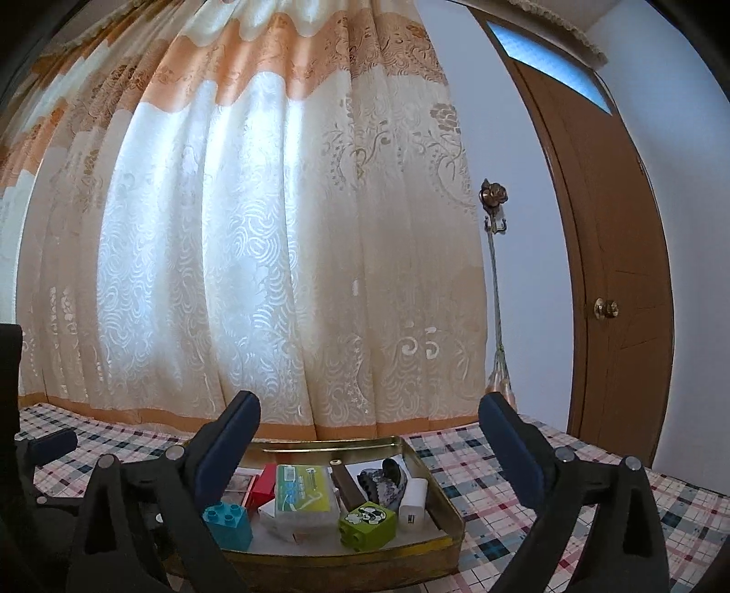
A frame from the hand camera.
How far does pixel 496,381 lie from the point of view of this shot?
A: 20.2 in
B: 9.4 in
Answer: A
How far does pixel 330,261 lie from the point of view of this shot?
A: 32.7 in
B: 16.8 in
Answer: B
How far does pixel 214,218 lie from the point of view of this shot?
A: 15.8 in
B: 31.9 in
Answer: A
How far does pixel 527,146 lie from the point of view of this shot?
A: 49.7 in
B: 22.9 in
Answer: B
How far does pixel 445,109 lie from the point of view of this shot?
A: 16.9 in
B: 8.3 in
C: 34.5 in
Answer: A
